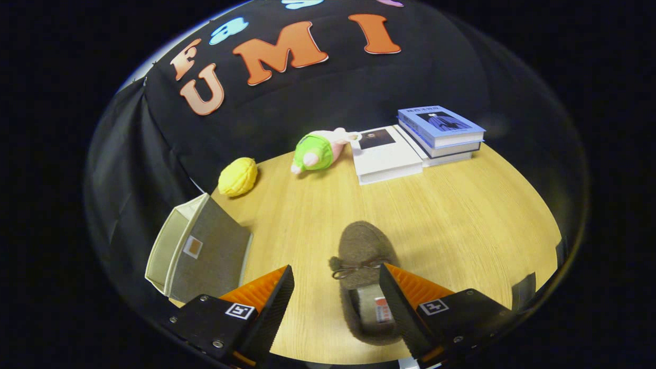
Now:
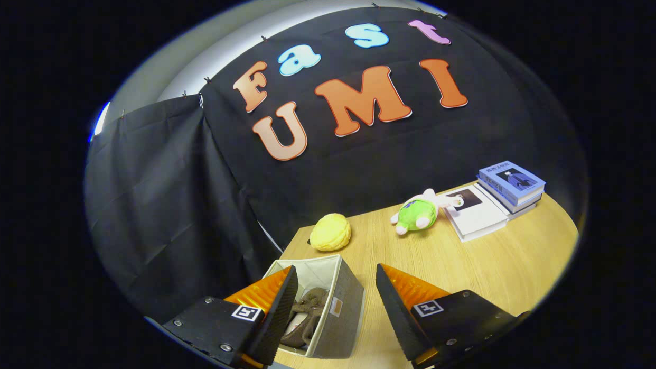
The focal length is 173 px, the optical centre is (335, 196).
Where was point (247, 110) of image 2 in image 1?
[177, 78]
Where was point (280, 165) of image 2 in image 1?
[203, 120]
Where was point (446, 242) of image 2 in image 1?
[342, 184]
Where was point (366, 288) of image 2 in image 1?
[254, 235]
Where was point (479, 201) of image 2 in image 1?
[392, 140]
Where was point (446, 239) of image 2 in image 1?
[343, 180]
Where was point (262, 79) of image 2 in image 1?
[193, 51]
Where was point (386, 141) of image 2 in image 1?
[299, 84]
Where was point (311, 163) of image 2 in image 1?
[230, 113]
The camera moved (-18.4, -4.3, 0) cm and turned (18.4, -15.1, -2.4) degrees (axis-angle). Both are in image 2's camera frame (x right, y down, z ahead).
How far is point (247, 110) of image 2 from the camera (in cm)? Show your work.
In image 1: (177, 78)
Lens distortion: too large to triangulate
Depth ≈ 77.9 cm
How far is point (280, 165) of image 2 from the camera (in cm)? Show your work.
In image 1: (203, 120)
Lens distortion: too large to triangulate
Depth ≈ 88.6 cm
